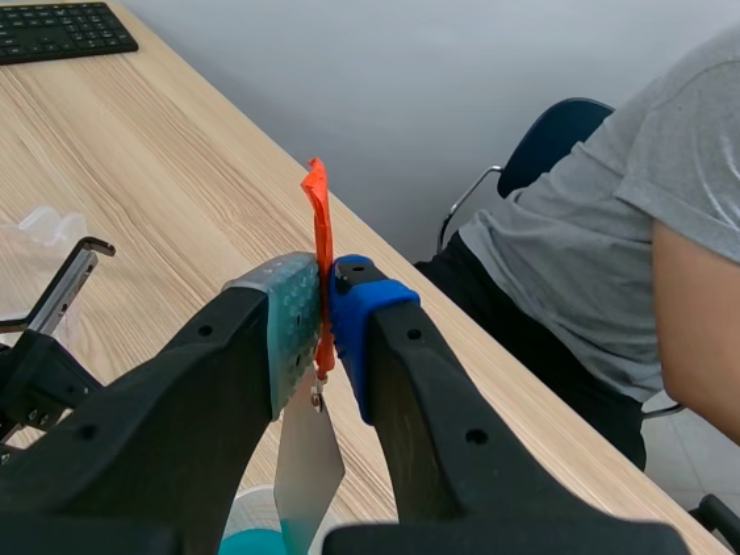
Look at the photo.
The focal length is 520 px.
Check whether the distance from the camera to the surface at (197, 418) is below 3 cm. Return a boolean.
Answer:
false
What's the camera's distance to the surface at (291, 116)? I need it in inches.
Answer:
approximately 37.2 in
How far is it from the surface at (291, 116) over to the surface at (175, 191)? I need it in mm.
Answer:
approximately 442 mm
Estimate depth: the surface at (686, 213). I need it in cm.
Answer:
approximately 52.6 cm
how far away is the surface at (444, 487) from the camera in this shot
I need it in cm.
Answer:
approximately 6.1 cm
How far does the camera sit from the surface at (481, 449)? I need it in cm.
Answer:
approximately 6.5 cm
